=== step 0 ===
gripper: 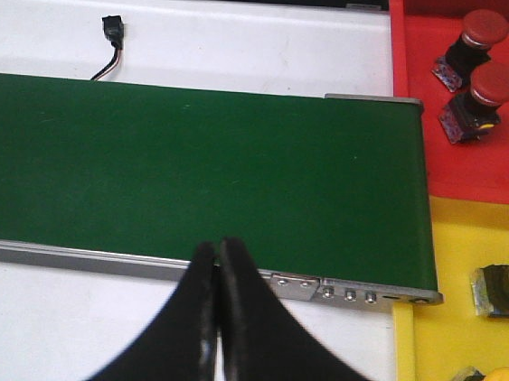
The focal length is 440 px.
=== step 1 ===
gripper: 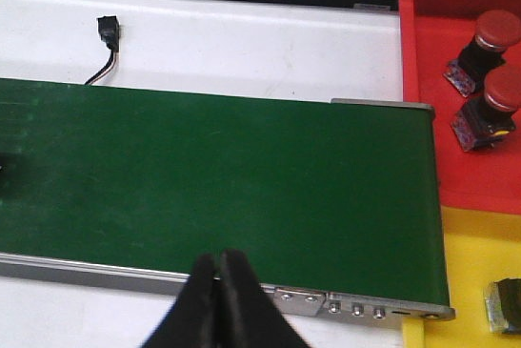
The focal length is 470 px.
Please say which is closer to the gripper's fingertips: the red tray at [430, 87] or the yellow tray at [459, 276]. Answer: the yellow tray
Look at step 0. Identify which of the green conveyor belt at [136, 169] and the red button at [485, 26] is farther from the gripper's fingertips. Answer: the red button
